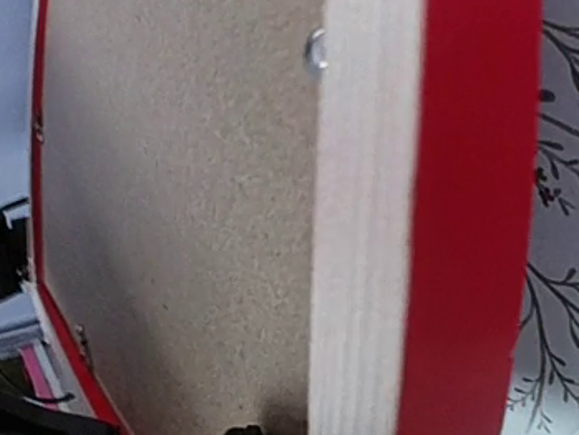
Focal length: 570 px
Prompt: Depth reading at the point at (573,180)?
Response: 0.12 m

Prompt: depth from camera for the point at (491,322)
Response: 0.06 m

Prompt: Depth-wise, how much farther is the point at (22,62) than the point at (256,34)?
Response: 0.56 m

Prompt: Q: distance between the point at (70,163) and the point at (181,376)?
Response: 0.13 m

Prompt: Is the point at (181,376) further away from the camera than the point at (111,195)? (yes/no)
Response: No

